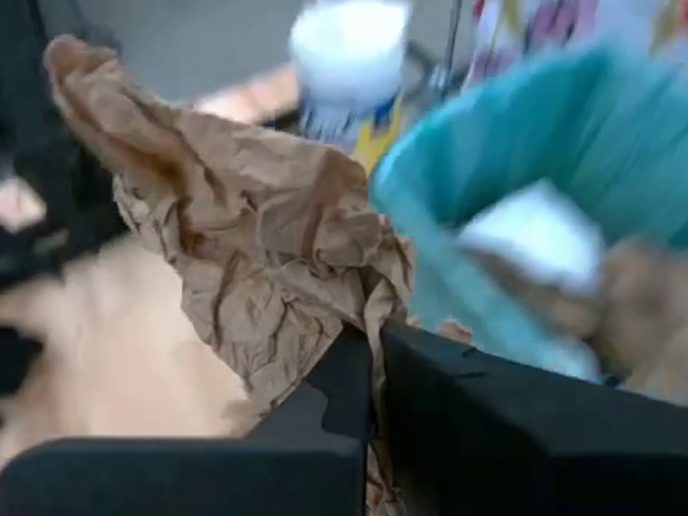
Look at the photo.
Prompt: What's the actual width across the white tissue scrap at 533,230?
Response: 3.0 inches.

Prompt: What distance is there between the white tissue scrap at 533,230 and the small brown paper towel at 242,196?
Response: 9.5 inches.

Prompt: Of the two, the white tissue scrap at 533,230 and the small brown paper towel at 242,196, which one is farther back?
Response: The white tissue scrap.

